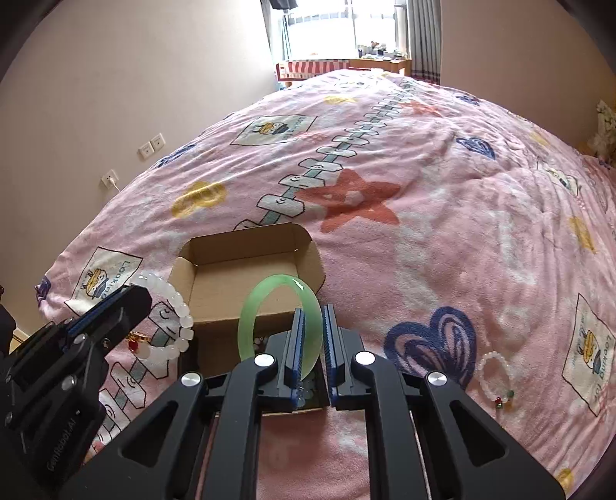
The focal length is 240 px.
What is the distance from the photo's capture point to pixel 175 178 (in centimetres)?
48.8

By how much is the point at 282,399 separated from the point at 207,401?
26 mm

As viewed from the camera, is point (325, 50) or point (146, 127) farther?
point (325, 50)

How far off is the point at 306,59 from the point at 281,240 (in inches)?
82.76

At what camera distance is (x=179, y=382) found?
0.203 ft

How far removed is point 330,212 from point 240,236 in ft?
0.465

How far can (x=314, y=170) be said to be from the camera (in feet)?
1.385

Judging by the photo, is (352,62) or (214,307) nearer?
(214,307)

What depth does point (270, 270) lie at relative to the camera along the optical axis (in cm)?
29.8

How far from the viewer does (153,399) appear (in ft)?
0.687

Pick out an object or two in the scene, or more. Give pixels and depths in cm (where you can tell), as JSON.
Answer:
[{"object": "green jade bangle", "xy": [277, 304]}, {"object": "small clear bead bracelet", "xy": [495, 379]}, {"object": "bed cover", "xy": [424, 192], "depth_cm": 37.7}, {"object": "open cardboard box", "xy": [216, 308], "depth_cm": 25.6}, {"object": "white bead bracelet", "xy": [173, 304]}]

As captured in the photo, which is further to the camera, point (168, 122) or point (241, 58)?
point (241, 58)

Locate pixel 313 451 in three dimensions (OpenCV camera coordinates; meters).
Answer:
(0.003, 0.201, 0.179)

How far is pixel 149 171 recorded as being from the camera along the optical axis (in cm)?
54.1

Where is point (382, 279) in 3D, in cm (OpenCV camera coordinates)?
(8.9, 3.1, 28.2)

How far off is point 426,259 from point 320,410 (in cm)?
22.6

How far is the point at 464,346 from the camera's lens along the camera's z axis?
0.717 ft

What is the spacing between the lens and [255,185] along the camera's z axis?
0.421 meters
